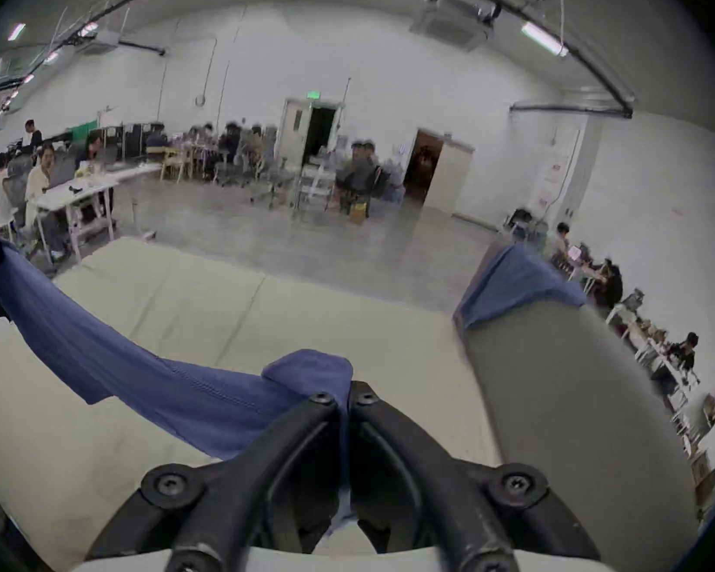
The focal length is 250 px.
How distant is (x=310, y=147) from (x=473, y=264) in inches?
197.12

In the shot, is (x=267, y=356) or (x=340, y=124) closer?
(x=267, y=356)

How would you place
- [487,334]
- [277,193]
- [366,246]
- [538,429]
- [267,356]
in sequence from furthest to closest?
[277,193] → [366,246] → [487,334] → [267,356] → [538,429]

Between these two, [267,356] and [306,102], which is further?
[306,102]

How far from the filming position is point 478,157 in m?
5.734

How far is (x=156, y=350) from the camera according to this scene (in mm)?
592

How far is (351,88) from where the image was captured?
16.246 ft

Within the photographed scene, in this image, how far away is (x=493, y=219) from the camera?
665.1 centimetres

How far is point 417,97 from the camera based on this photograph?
5015 millimetres

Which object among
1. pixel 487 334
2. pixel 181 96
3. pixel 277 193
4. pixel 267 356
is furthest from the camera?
pixel 181 96

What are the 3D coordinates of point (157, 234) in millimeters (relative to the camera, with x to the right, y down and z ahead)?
(-2207, -570, 2096)

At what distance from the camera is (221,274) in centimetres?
101.2

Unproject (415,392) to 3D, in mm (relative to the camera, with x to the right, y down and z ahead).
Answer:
(196, 355, 764)

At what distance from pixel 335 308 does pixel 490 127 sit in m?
7.172

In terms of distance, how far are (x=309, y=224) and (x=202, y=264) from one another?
7.648ft

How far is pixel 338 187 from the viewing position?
12.140 feet

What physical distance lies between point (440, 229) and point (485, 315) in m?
4.502

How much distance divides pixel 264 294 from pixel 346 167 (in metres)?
3.218

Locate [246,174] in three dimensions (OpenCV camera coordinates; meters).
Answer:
(-2.141, -2.175, 4.187)

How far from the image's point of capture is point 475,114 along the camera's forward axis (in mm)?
5111

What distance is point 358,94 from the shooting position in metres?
5.045

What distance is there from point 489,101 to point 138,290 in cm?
787.8

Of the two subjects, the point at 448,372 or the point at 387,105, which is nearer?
the point at 448,372
